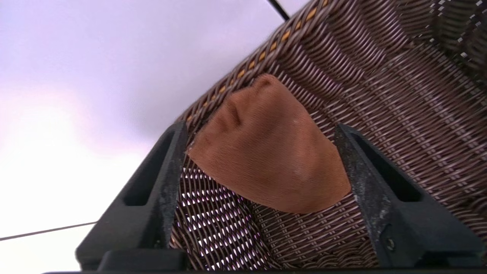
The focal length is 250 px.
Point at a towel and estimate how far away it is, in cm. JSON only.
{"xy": [266, 160], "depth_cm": 16.0}
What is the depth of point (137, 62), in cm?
18.7
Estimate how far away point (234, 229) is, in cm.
25.2
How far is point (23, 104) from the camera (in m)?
0.188
